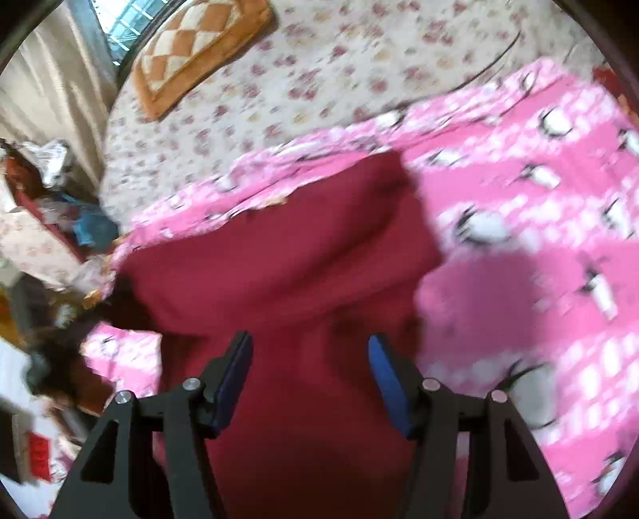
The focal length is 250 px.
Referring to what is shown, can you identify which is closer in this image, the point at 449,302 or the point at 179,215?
the point at 449,302

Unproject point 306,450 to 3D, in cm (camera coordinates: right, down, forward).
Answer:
(-0.2, 11.7, 13.1)

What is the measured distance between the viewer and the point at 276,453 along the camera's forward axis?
0.14 meters

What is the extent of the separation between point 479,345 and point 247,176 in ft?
1.39

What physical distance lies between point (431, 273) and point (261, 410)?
0.17m

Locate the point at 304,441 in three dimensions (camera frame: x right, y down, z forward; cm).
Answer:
(-0.3, 11.3, 13.6)

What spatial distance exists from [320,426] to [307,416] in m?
0.01

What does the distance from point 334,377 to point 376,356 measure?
0.07 metres

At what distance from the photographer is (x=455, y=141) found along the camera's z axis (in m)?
0.25

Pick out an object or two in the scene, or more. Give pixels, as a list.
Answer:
- small tan label [275, 201]

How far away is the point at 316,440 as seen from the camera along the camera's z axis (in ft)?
0.44

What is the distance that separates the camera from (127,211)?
2.176 ft

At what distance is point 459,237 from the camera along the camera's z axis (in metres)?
0.17

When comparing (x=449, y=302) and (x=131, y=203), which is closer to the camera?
(x=449, y=302)

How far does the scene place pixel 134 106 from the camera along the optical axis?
0.41m

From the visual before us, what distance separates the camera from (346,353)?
16.7 cm

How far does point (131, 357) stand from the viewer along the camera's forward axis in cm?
37.1

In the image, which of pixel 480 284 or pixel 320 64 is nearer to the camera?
pixel 480 284
